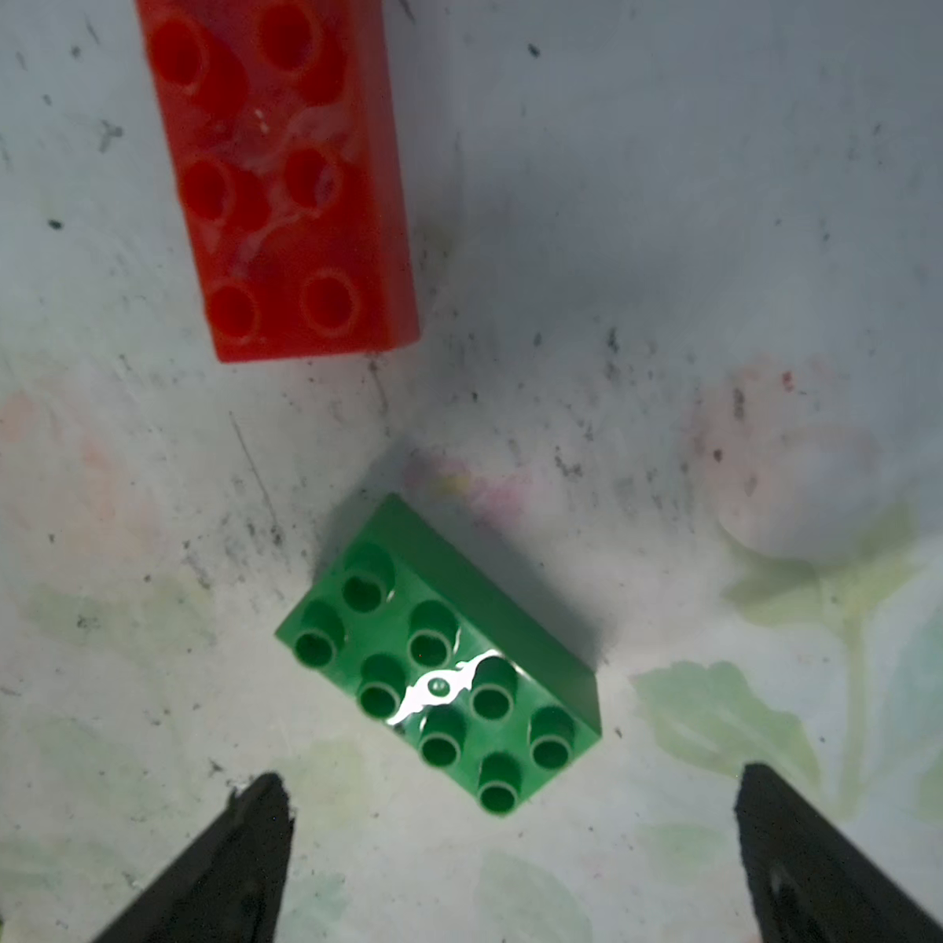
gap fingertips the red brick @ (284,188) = 99 millimetres
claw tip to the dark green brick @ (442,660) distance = 23 millimetres
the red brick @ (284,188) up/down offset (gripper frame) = 89 millimetres up
